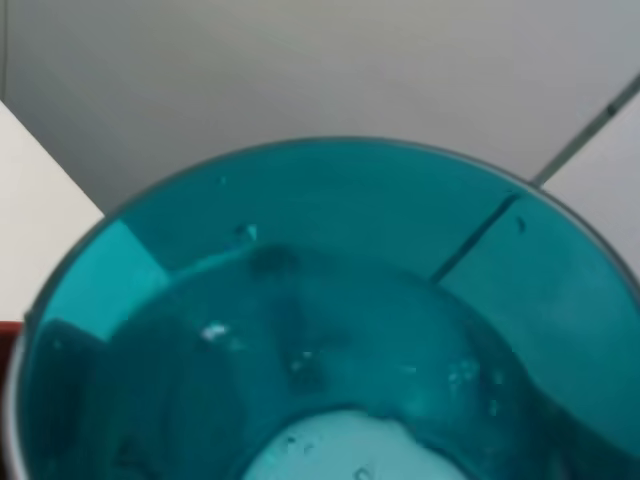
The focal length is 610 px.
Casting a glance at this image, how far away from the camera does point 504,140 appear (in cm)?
31.4

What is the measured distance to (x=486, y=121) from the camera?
31.5cm

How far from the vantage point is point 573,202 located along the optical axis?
310mm

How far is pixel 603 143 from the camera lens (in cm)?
29.0

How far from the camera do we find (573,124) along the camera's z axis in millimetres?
295

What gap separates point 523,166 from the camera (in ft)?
1.036

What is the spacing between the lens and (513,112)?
0.307 metres

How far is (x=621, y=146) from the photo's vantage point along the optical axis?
0.939 ft
